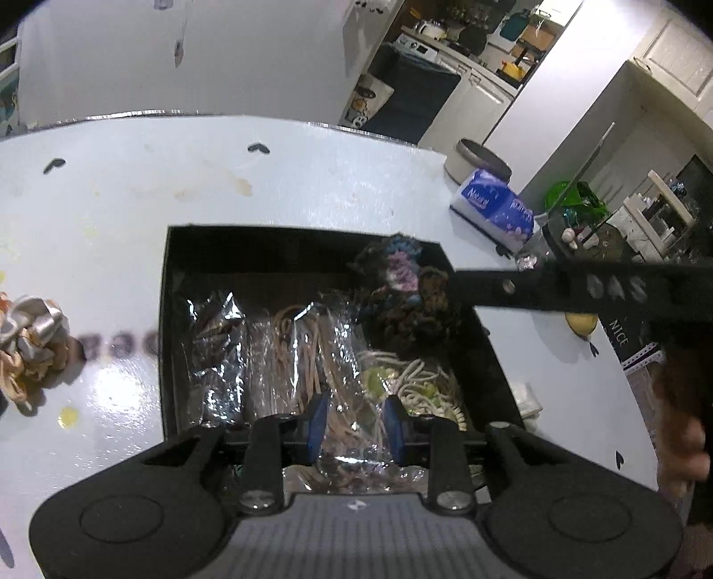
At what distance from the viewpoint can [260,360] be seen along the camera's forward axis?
8.10 inches

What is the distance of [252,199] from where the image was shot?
30.0cm

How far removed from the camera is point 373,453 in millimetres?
187

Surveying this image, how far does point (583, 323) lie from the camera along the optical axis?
395mm

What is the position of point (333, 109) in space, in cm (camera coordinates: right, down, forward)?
(-7.5, -74.5, 97.3)

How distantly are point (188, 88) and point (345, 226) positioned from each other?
868mm

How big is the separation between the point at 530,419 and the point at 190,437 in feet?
0.994

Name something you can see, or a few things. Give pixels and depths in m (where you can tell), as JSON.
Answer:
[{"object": "silver-and-peach scrunchie", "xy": [31, 343]}, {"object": "dark knitted scrunchie", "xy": [401, 294], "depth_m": 0.217}, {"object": "black box", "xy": [172, 312]}]

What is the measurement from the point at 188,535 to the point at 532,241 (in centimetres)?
47.7

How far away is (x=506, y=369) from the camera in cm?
30.9

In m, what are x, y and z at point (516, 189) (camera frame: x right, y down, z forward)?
(0.872, -0.740, 1.542)

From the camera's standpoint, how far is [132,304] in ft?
0.652

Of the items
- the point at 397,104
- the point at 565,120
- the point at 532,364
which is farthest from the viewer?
the point at 565,120

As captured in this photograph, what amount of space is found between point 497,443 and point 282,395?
148 millimetres

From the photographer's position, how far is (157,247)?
0.756ft

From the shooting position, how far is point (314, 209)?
325mm

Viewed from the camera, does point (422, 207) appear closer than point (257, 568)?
No

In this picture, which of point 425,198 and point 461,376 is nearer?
point 461,376
